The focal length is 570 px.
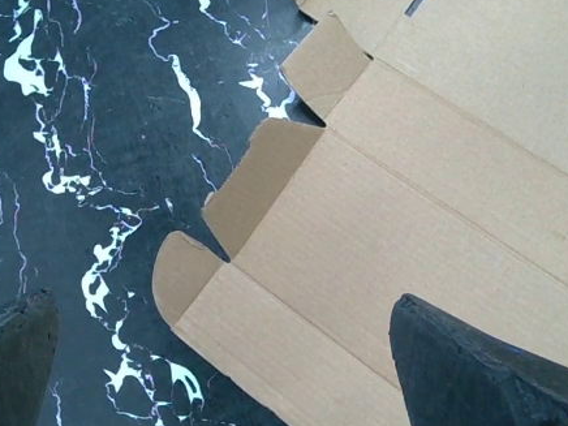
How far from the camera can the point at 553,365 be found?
0.319 ft

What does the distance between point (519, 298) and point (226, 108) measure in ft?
0.614

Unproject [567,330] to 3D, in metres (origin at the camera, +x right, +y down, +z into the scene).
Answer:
(0.139, 0.058, 0.289)

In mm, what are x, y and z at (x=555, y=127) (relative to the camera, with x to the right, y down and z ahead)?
(139, -44, 305)

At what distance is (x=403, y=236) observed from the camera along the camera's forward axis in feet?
0.998

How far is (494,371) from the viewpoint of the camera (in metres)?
0.094

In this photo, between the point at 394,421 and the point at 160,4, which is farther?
the point at 160,4

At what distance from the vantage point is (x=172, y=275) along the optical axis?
0.293 metres

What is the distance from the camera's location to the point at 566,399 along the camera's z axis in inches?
3.15

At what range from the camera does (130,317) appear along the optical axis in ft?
1.033

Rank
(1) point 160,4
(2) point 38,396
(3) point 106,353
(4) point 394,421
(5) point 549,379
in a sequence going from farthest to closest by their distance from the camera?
1. (1) point 160,4
2. (3) point 106,353
3. (4) point 394,421
4. (2) point 38,396
5. (5) point 549,379

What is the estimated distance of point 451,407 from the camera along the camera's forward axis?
11.0 cm

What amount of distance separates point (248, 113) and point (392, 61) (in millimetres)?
85

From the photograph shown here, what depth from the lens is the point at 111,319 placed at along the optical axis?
1.036 ft

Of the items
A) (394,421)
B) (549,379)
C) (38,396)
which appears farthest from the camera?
(394,421)

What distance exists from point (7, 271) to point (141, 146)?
0.113 meters

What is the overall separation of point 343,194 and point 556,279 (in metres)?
0.114

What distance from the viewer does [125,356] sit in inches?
12.27

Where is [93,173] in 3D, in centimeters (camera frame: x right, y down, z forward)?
(-11.5, -2.4, 33.1)

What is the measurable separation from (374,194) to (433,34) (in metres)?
0.094

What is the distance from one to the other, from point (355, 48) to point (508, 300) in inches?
6.11

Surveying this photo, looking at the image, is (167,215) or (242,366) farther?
(167,215)

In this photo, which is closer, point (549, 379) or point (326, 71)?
point (549, 379)
